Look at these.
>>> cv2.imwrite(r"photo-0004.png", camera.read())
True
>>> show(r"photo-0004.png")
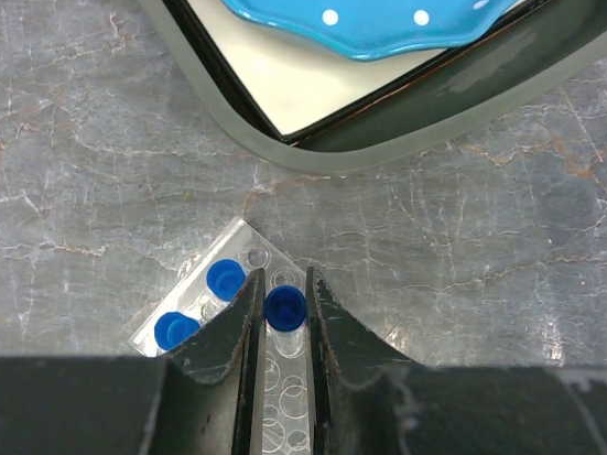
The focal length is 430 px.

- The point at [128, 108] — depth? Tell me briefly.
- 234 millimetres from the camera.
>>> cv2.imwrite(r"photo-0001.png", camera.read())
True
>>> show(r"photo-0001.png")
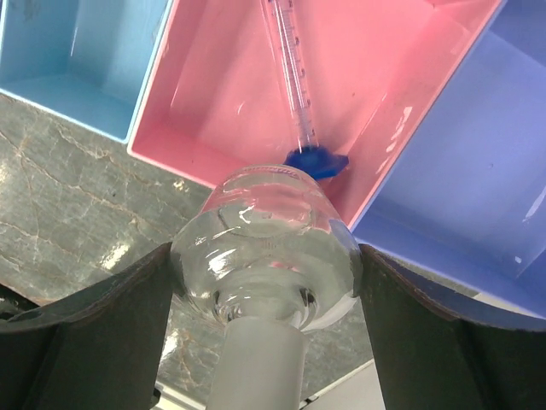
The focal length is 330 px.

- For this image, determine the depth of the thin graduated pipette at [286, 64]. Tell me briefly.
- Close to 233 millimetres.
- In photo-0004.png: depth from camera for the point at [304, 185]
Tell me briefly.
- Around 237 millimetres.
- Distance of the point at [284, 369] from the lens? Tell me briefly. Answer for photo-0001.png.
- Estimated at 100 millimetres.
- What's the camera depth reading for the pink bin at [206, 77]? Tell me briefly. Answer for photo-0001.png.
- 244 millimetres, roughly.
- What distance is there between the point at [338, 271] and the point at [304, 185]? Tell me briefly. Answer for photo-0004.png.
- Somewhere around 50 millimetres.
